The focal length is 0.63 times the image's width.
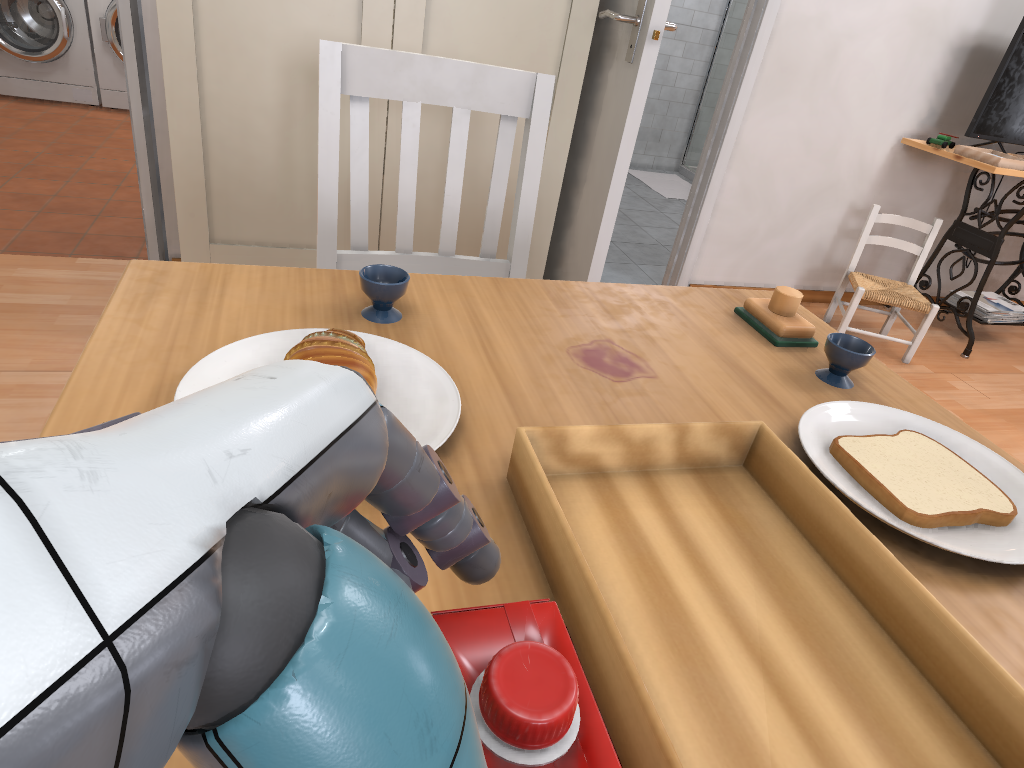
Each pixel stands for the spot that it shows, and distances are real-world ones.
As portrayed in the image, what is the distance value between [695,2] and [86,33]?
12.613 feet

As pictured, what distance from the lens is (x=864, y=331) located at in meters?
2.676

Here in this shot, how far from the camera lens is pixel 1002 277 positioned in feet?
11.193

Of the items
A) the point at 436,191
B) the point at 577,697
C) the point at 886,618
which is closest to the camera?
the point at 577,697

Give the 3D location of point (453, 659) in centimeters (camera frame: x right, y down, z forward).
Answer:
(-1.0, 4.5, 10.8)

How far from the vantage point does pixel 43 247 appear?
2293 millimetres

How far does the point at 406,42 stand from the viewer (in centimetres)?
156.5

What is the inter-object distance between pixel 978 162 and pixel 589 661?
2.869 metres

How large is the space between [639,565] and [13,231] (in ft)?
9.113

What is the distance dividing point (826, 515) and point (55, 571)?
45.7cm

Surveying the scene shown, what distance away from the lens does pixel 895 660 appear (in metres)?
0.379

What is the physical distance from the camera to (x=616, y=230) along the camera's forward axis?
360.6 cm

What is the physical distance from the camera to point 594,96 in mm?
1809

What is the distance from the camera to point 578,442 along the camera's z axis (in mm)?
461

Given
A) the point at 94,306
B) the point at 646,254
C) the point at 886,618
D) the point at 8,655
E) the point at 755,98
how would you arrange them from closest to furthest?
1. the point at 8,655
2. the point at 886,618
3. the point at 94,306
4. the point at 755,98
5. the point at 646,254

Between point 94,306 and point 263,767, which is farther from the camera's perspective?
point 94,306

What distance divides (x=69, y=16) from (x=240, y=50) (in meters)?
3.147

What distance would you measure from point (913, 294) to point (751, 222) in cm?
70.1

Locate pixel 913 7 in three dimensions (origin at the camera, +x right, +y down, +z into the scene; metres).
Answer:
(1.515, -1.421, 2.485)

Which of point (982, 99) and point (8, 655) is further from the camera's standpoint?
point (982, 99)

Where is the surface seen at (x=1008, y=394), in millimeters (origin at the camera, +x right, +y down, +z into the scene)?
(1966, 42, 2608)

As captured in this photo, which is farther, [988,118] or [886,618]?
[988,118]

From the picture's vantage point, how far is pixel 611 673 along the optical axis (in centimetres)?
31.1
